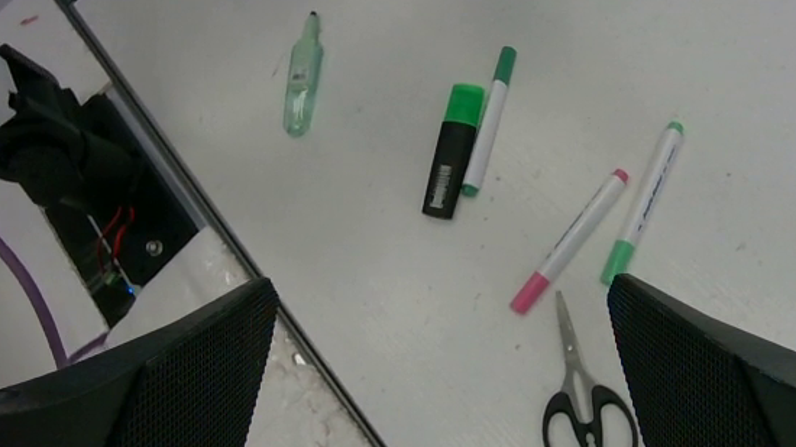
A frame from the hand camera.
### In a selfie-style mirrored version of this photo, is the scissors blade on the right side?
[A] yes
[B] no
[B] no

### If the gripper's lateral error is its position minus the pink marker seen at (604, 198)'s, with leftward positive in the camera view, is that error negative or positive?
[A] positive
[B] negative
[A] positive

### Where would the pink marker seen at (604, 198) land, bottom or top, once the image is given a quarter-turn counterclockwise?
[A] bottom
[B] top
[B] top

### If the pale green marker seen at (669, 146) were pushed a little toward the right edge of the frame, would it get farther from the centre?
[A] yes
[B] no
[A] yes

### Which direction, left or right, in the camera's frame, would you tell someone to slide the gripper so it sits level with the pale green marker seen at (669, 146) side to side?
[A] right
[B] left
[A] right

